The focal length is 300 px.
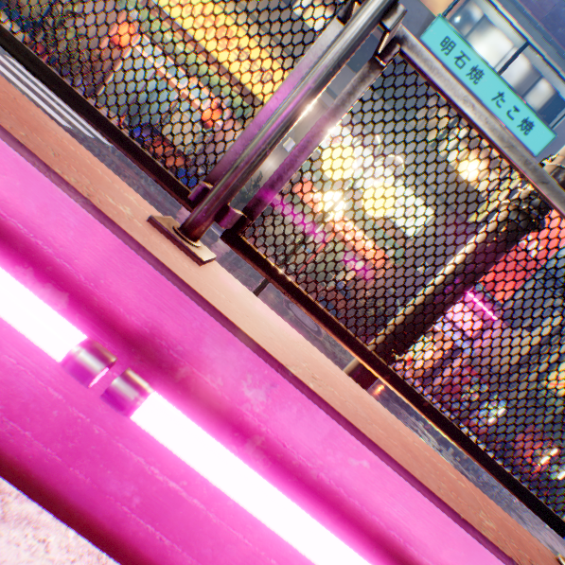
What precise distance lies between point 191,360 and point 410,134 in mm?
12056

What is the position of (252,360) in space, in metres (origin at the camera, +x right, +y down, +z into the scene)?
(-0.10, 0.24, 0.96)

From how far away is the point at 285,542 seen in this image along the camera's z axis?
3.53 ft

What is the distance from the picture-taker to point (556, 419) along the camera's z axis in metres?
15.6

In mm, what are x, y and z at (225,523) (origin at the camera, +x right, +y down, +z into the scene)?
(-196, 833, 1070)

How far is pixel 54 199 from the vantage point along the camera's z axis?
89 centimetres

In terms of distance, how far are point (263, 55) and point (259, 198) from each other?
11.8 metres

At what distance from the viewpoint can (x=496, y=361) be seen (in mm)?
13820

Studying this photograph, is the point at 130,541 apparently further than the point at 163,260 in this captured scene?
Yes

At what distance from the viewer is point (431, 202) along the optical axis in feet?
35.9

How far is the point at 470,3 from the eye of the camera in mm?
10319

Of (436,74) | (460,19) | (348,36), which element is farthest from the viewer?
(460,19)

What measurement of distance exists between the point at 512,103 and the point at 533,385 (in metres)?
12.1

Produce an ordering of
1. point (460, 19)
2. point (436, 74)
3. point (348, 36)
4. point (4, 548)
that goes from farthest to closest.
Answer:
point (460, 19) → point (436, 74) → point (348, 36) → point (4, 548)

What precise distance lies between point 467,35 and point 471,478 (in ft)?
46.0

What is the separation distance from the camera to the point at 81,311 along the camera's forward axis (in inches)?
37.5

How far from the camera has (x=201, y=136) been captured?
45.6 feet

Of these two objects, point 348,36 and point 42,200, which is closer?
point 42,200

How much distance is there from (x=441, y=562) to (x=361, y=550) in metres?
0.28

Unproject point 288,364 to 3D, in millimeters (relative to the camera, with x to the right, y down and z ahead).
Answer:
(19, 273, 1016)

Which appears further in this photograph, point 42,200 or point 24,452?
point 24,452

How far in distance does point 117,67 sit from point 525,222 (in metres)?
13.8

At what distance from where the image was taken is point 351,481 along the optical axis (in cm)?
103
